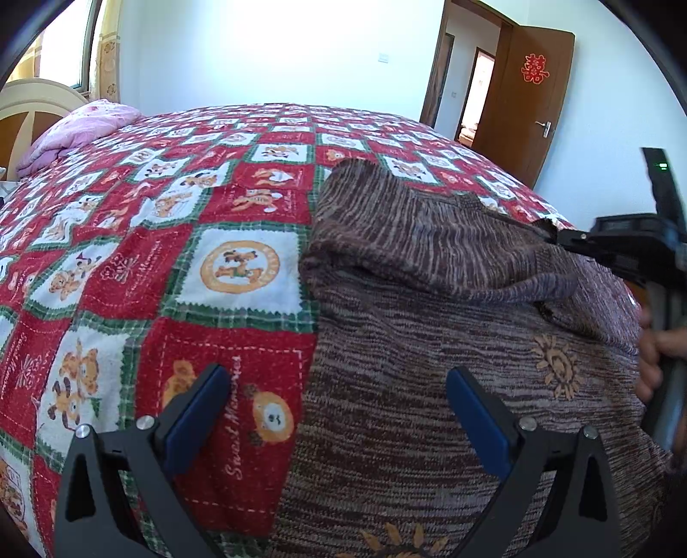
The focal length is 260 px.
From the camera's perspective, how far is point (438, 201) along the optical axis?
0.849ft

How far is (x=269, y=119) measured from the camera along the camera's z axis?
1.903ft

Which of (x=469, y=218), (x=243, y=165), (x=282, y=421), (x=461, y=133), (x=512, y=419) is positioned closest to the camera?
(x=512, y=419)

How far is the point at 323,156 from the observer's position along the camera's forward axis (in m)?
0.334

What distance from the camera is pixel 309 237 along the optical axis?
18.6 centimetres

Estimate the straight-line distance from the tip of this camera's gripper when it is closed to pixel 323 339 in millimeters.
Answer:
16

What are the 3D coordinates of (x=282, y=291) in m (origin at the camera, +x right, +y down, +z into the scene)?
(-0.030, -0.001, 0.145)

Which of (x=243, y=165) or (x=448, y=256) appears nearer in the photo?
(x=448, y=256)

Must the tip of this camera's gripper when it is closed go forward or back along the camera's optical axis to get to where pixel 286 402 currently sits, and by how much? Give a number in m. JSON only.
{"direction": "back", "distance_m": 0.030}

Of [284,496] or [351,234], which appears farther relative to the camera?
[351,234]

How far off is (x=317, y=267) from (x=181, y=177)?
9.80 inches

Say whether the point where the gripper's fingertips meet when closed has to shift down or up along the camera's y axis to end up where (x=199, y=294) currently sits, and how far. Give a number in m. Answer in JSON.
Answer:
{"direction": "up", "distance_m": 0.034}

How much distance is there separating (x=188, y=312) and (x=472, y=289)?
0.576 ft

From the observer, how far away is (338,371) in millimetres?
111

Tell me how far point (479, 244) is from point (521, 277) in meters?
0.050

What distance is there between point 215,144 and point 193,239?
0.314 m

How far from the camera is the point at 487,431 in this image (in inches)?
2.58

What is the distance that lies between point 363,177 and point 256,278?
15.7 cm

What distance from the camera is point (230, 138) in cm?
39.2

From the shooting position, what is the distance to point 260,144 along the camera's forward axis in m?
0.354

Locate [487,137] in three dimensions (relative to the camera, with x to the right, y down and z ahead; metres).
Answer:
(1.558, -1.593, 2.013)

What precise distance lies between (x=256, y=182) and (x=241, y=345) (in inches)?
7.96

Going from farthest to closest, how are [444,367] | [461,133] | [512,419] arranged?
[461,133]
[444,367]
[512,419]

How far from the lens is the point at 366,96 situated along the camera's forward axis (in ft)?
5.581

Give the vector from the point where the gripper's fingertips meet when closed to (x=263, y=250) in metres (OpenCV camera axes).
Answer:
(-0.048, -0.063, 0.039)

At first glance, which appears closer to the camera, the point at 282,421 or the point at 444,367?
the point at 282,421

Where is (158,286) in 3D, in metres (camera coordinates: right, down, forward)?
(-0.108, -0.004, 0.134)
